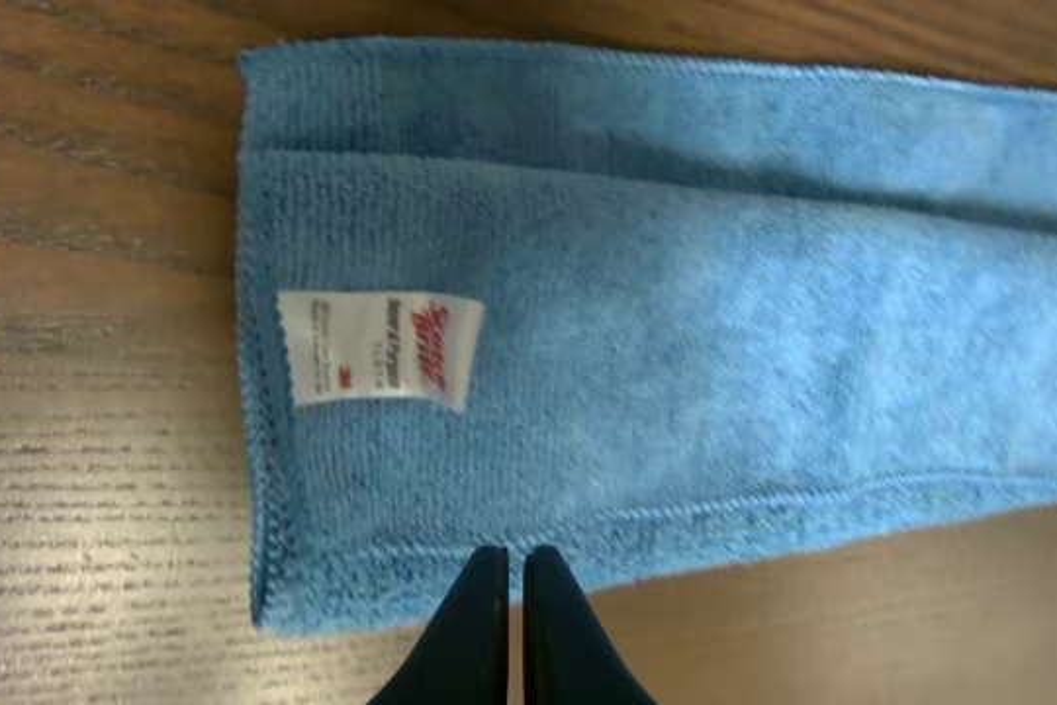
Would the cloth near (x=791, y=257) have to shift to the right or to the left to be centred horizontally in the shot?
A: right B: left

B

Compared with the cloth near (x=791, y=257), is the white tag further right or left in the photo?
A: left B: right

A

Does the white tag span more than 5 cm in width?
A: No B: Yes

A

